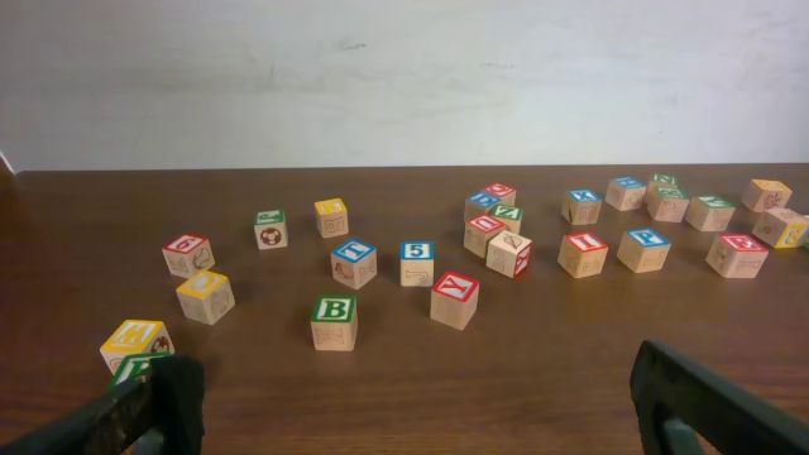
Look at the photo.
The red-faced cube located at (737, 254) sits 16 in from the gripper's fingertips.
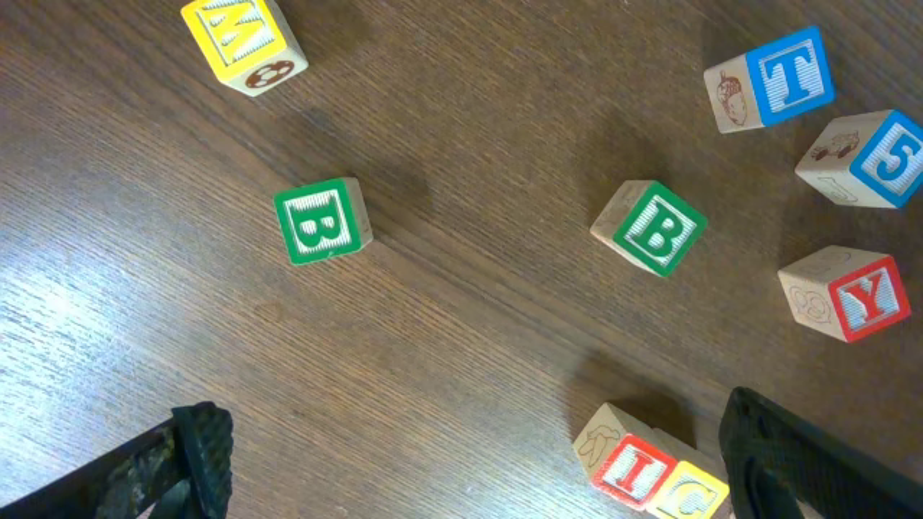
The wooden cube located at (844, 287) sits 8 in from the gripper's fingertips.
